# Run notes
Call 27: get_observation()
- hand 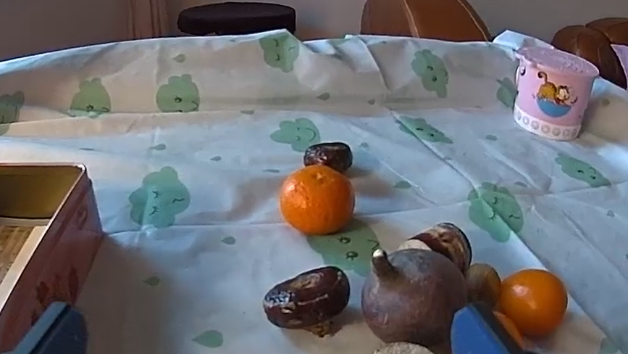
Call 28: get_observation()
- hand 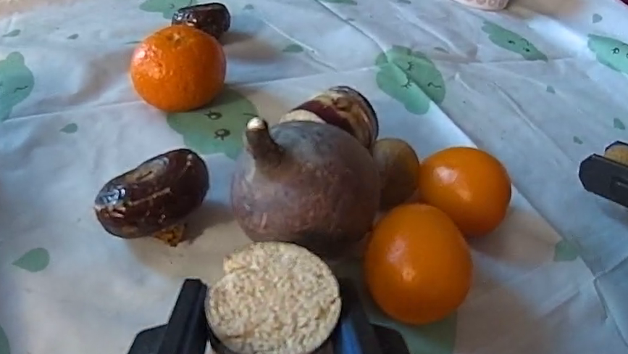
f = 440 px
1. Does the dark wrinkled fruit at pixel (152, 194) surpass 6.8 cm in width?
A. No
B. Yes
A. No
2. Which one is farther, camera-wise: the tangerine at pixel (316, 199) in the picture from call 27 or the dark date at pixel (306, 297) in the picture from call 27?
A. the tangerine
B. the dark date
A. the tangerine
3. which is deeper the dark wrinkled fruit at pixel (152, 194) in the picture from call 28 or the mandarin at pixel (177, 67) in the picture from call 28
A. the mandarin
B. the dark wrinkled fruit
A. the mandarin
